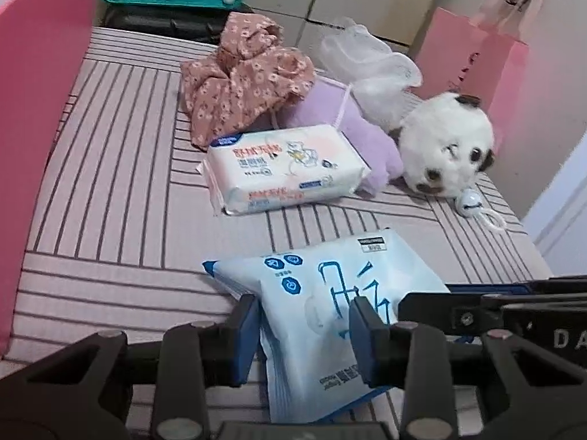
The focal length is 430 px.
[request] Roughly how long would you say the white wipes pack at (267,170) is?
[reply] 0.088 meters
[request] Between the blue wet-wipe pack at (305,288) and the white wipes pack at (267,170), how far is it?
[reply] 0.079 meters
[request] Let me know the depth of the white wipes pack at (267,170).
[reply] 0.224 meters
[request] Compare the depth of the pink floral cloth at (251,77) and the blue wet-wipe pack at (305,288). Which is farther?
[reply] the pink floral cloth
